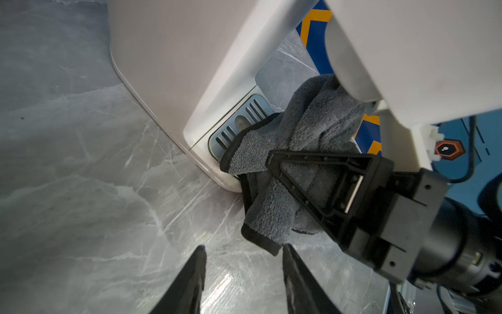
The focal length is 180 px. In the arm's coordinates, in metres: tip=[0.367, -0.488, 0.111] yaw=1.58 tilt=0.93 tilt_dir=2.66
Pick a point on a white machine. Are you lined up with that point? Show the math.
White machine: at (415, 54)
Going straight down, the gripper lands at: (195, 237)
Error right in the picture: about 0.020 m
Error up in the picture: about 0.069 m
Picture right, in the arm's axes = (cos(yaw), sin(yaw)) = (cos(1.58), sin(1.58)) = (-0.009, 1.000)
Picture up, in the arm's axes = (-sin(yaw), cos(yaw)) = (-1.000, -0.009)
Move = error right * picture right + error up * picture up = 0.020 * (-0.009, 1.000) + 0.069 * (-1.000, -0.009) = (-0.069, 0.019) m
New position = tip + move = (0.367, -0.488) + (-0.069, 0.019) = (0.298, -0.469) m
Length of the move = sqrt((-0.069)^2 + 0.019^2) = 0.072 m
Lined up (within 0.02 m)? 0.072 >= 0.02, so no
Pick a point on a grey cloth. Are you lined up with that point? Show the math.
Grey cloth: at (318, 123)
Going straight down, the gripper lands at: (195, 237)
Error right in the picture: about 0.058 m
Error up in the picture: about 0.082 m
Picture right, in the arm's axes = (cos(yaw), sin(yaw)) = (cos(1.58), sin(1.58)) = (-0.009, 1.000)
Picture up, in the arm's axes = (-sin(yaw), cos(yaw)) = (-1.000, -0.009)
Move = error right * picture right + error up * picture up = 0.058 * (-0.009, 1.000) + 0.082 * (-1.000, -0.009) = (-0.083, 0.057) m
New position = tip + move = (0.367, -0.488) + (-0.083, 0.057) = (0.284, -0.431) m
Length of the move = sqrt((-0.083)^2 + 0.057^2) = 0.101 m
Lined up (within 0.02 m)? 0.101 >= 0.02, so no
